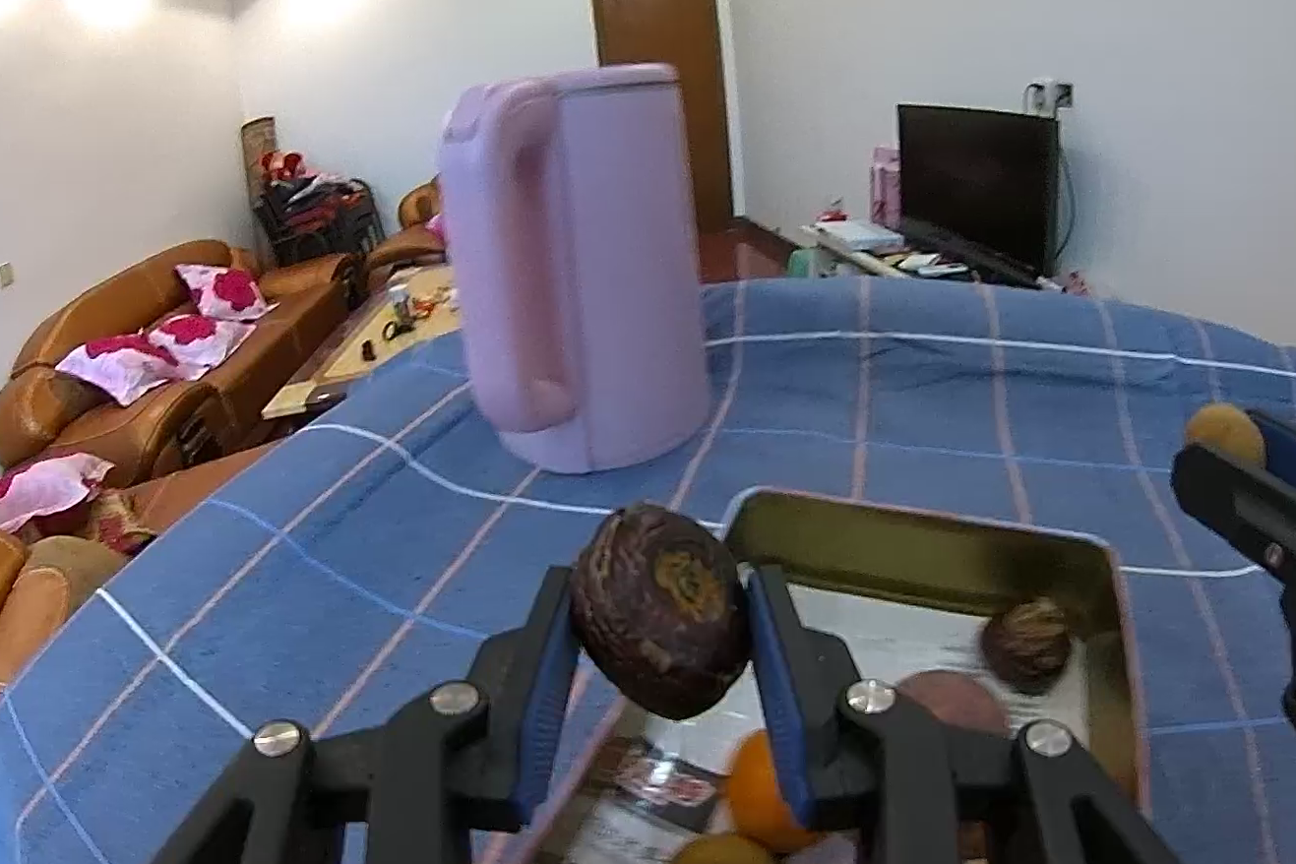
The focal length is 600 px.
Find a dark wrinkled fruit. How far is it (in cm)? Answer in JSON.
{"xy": [661, 621], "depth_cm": 9.9}
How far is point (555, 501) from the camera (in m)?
0.315
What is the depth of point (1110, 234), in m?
1.195
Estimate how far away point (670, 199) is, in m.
0.300
